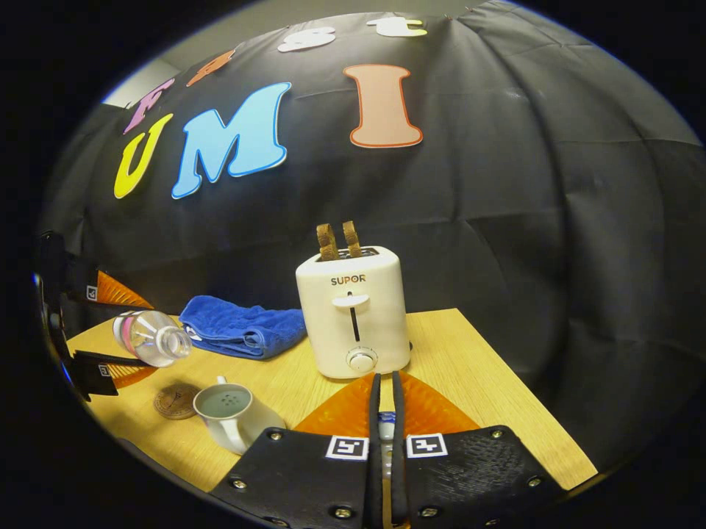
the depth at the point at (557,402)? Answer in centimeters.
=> 24.8 centimeters
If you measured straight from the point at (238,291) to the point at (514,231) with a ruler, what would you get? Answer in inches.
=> 23.5 inches
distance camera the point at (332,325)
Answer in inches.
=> 9.5 inches
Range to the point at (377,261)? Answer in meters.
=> 0.241 meters
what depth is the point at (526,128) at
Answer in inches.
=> 11.4 inches
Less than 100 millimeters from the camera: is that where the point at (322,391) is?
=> nope
